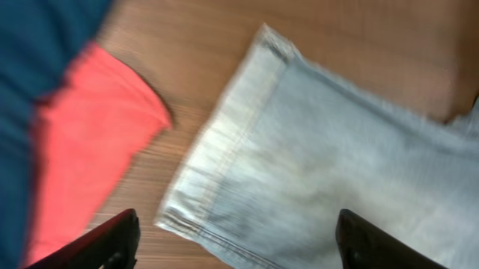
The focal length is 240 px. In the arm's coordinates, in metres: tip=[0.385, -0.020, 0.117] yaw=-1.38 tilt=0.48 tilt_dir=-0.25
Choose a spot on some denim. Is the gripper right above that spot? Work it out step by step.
Denim: pixel (310, 149)
Where the gripper would land: (208, 169)
Gap right in the image ≈ 0.101 m
Gap up in the image ≈ 0.017 m
Image right, in the arm's axes = (cos(yaw), sin(yaw)) = (cos(-1.38), sin(-1.38)) = (0.190, -0.982)
Image up, in the arm's axes = (-sin(yaw), cos(yaw)) = (0.982, 0.190)
Move = gap right · image right + gap up · image up = 0.101 · (0.190, -0.982) + 0.017 · (0.982, 0.190) = (0.036, -0.096) m
Goal = tip + move = (0.385, -0.020) + (0.036, -0.096) = (0.421, -0.116) m
Distance to move = √(0.036² + (-0.096)²) = 0.103 m
Lined up (within 0.02 m)? 0.103 ≥ 0.02, so no
